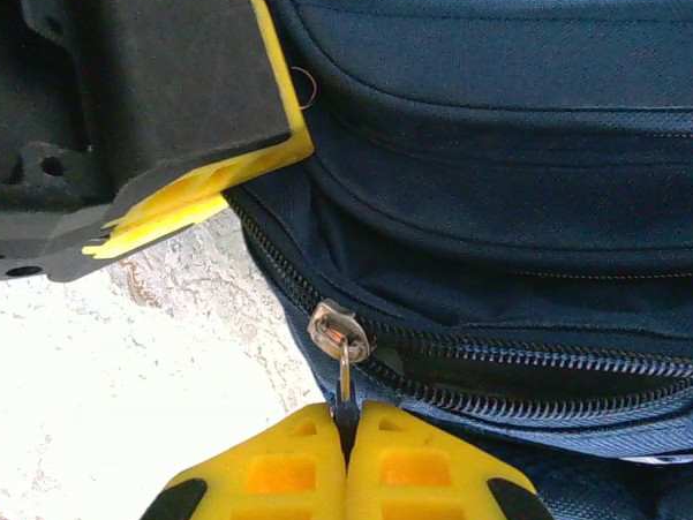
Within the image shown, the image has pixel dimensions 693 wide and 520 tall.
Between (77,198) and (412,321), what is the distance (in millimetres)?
64

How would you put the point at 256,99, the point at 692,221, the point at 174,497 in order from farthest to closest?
the point at 692,221
the point at 256,99
the point at 174,497

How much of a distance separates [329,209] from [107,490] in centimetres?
13.6

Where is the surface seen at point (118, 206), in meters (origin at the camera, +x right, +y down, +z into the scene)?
(-0.037, -0.009, 0.073)

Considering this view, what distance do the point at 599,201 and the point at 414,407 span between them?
0.219 feet

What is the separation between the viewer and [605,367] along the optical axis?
0.294 feet

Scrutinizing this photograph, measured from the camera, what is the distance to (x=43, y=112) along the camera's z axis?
0.219ft

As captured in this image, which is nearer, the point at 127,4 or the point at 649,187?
the point at 127,4

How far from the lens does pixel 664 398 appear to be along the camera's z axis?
9.2cm

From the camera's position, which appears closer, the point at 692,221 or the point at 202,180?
the point at 202,180

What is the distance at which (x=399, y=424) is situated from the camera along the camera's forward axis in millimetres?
81

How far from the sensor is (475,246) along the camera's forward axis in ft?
0.36

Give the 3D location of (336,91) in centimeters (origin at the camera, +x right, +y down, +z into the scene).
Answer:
(-0.3, -4.5, 12.0)

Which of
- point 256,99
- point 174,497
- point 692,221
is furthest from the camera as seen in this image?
point 692,221

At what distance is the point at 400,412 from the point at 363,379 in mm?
12

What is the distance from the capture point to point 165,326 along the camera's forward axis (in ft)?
0.56

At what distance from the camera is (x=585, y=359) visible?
9.0 centimetres

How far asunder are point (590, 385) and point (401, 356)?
0.04 m

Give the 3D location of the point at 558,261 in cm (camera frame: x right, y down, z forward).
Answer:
(5.1, 0.0, 10.9)

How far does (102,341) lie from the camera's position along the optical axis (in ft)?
0.56

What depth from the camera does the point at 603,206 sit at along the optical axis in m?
0.11

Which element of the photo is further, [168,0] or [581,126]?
[581,126]

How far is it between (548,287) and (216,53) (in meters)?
0.09
